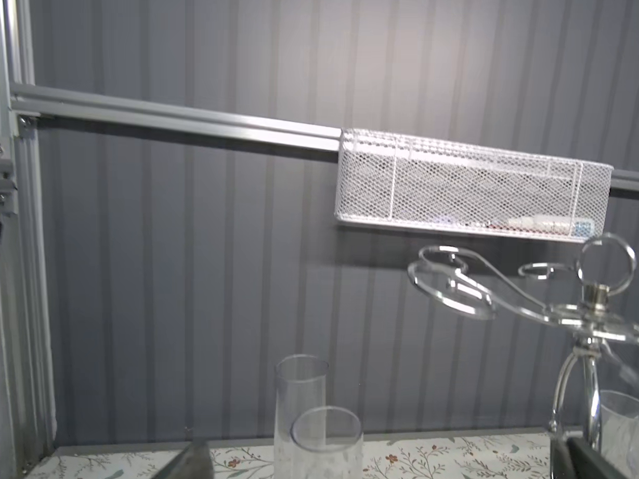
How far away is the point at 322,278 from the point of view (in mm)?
585

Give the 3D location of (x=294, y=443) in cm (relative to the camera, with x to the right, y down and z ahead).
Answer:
(-1.3, 11.4, 20.8)

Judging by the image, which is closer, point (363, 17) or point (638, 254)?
point (363, 17)

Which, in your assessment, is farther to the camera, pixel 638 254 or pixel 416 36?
pixel 638 254

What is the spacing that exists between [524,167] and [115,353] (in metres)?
0.659

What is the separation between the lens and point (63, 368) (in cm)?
60.4

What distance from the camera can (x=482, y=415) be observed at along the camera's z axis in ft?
2.021

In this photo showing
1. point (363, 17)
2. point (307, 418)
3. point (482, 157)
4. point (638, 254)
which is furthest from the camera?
point (638, 254)

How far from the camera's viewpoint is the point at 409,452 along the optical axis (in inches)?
21.26

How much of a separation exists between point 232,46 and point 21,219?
360 millimetres

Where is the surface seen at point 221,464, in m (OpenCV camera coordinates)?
(-0.139, 0.311, 0.535)

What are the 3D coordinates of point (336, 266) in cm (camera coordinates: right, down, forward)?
(3.3, 4.3, 58.2)

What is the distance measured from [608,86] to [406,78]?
1.183ft

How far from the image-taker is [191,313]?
23.35 inches

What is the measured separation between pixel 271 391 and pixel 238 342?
0.098 meters

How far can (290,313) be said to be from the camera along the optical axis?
0.593 m

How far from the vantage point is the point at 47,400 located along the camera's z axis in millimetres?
602

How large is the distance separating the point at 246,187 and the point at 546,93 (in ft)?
1.687

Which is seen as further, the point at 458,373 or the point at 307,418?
the point at 458,373

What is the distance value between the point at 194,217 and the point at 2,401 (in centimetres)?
34.3

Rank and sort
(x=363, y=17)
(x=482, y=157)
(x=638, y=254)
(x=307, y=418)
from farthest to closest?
1. (x=638, y=254)
2. (x=363, y=17)
3. (x=482, y=157)
4. (x=307, y=418)

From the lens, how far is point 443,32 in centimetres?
53.3

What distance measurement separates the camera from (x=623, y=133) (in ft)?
1.792
